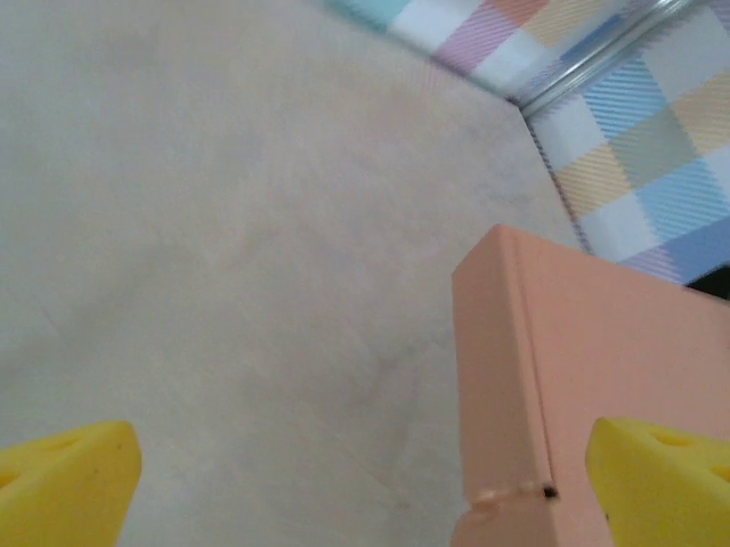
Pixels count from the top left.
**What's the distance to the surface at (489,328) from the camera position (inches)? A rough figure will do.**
7in, roughly.

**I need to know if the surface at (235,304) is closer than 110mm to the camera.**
no

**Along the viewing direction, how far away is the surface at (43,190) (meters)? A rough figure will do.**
About 0.19m from the camera.

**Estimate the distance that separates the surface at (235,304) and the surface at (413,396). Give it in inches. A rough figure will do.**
About 5in, straight-line.

